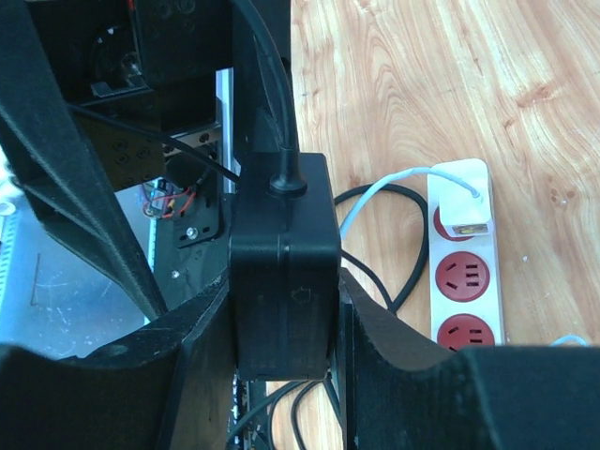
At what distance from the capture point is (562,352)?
0.03 metres

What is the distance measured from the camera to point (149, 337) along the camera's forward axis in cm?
8.1

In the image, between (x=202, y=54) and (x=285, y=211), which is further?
(x=202, y=54)

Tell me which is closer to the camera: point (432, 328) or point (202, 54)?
point (202, 54)

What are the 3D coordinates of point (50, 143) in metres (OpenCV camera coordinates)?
(-0.079, -0.026, 0.127)

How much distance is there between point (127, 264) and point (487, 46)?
0.37m

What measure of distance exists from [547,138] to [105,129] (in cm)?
31.6

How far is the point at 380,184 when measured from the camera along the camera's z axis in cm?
33.2

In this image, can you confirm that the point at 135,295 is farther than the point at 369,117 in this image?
No

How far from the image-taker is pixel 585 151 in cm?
29.9

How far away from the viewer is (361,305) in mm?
103

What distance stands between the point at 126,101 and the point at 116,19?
3.1 cm

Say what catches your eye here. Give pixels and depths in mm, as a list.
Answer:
- small white plug [463, 192]: 285 mm

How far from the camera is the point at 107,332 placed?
0.50 metres

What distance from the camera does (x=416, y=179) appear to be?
361mm

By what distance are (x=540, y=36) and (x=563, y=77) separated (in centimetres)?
4.9

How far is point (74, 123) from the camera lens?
0.432 ft

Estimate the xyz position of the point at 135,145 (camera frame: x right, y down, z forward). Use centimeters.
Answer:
(-7.5, -3.6, 18.4)
